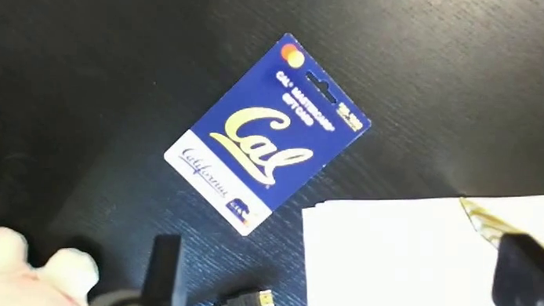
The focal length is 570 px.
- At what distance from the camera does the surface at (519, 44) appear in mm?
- 423 mm
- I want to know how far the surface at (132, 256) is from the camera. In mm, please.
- 474 mm
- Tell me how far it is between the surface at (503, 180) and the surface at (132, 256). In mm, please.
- 301 mm
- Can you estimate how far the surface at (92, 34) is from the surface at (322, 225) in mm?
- 229 mm
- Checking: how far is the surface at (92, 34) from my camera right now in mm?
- 430 mm
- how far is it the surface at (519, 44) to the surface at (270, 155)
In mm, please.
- 192 mm
